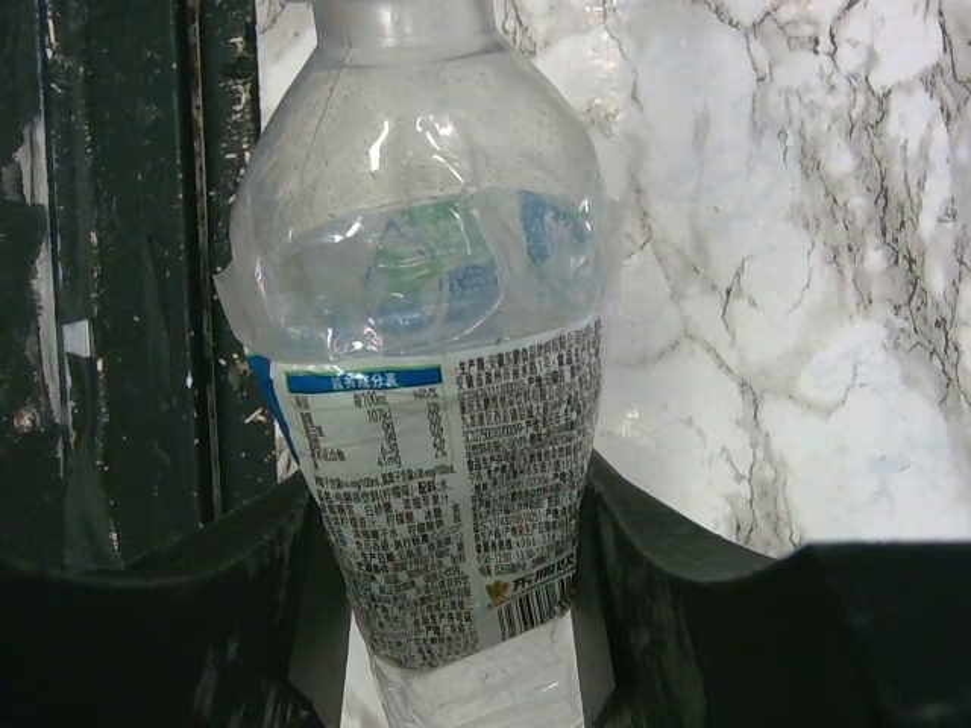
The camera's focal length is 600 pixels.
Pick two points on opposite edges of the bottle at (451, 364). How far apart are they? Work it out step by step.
Real size ≈ 5.1 cm
Edge pixels: (251, 364), (600, 364)
Size in the image = 600 - 251 = 349 px
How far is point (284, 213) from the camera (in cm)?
8.2
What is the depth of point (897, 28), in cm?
22.9
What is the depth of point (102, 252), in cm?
26.2
